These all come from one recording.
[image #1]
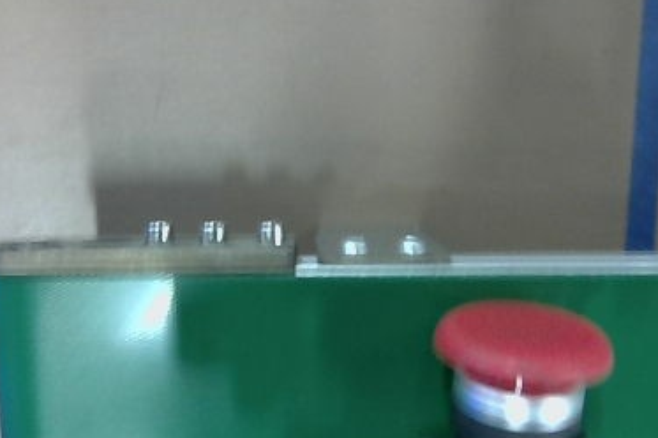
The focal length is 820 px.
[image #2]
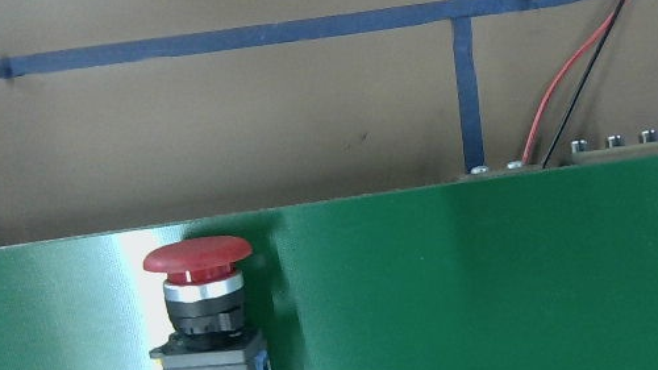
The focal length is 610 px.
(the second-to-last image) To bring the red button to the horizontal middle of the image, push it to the left.
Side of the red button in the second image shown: left.
